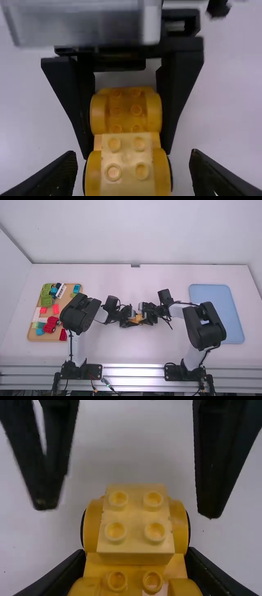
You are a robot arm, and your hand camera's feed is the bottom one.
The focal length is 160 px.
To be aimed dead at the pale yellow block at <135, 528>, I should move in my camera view up.
